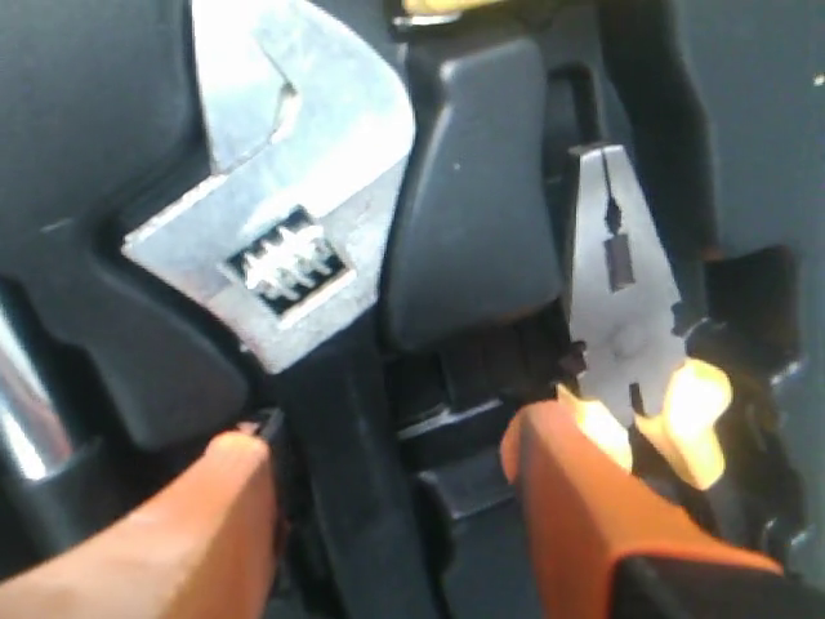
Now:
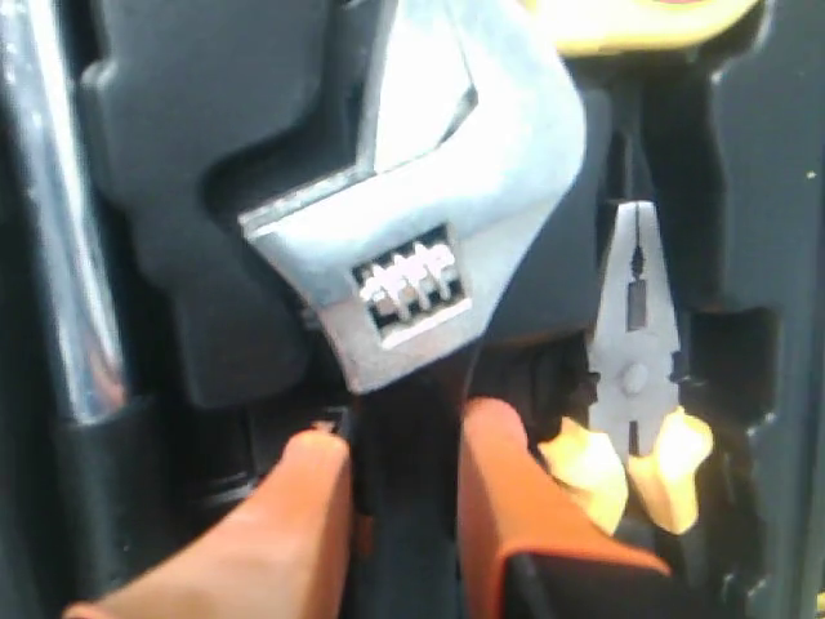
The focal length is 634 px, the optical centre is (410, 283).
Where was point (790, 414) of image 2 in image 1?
[820, 359]
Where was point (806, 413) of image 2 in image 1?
out of view
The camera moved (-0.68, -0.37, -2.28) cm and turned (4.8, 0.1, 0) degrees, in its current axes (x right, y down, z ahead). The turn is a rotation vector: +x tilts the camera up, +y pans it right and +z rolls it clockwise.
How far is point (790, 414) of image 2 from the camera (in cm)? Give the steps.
Same point in image 1: (820, 359)
Lens distortion: small
With the camera's turn undone = (820, 359) rotated by (-4.8, -0.1, 0) degrees = (824, 413)
Shift in x = 824 - 790 = 34 px
Pixels from centre = 824 - 410 = 414 px
Depth = (focal length × move right - pixels from centre × move ahead) / shift = (634 × (-0.68) - 414 × (-2.28)) / 34 = (-431.12 - (-943.92)) / 34 = 512.8 / 34 = 15.1 cm
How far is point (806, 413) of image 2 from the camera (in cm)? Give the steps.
Same point in image 1: out of view, so can't triangulate
Estimated depth ≈ 15.5 cm
